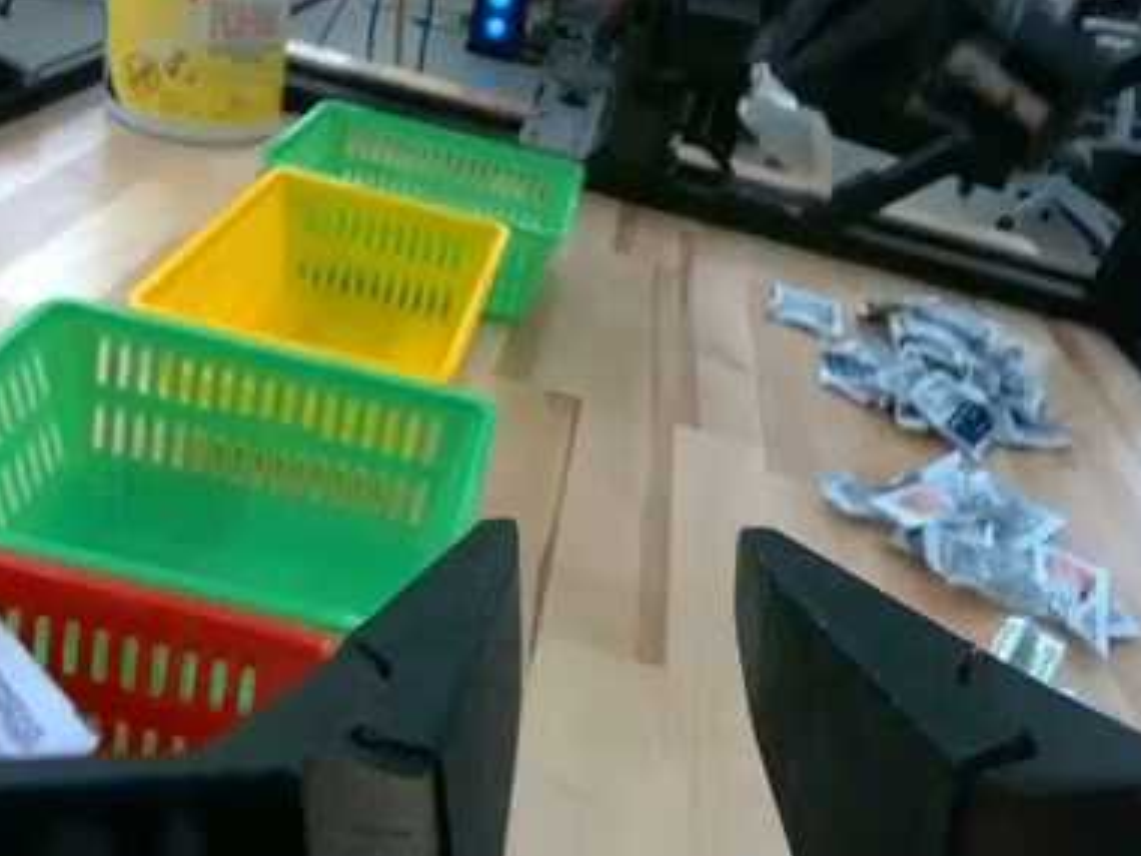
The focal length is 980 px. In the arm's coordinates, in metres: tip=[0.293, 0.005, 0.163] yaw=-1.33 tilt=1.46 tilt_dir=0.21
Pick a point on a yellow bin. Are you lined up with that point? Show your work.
Yellow bin: pixel (346, 271)
Spot straight below the gripper: below the image
Error right in the image ≈ -0.086 m
Error up in the image ≈ 0.352 m
Image right, in the arm's axes = (cos(yaw), sin(yaw)) = (cos(-1.33), sin(-1.33)) = (0.238, -0.971)
Image up, in the arm's axes = (-sin(yaw), cos(yaw)) = (0.971, 0.238)
Move = error right * image right + error up * image up = -0.086 * (0.238, -0.971) + 0.352 * (0.971, 0.238) = (0.321, 0.167) m
New position = tip + move = (0.293, 0.005) + (0.321, 0.167) = (0.614, 0.172) m
Length of the move = sqrt(0.321^2 + 0.167^2) = 0.362 m
Lined up (within 0.02 m)? 0.362 >= 0.02, so no
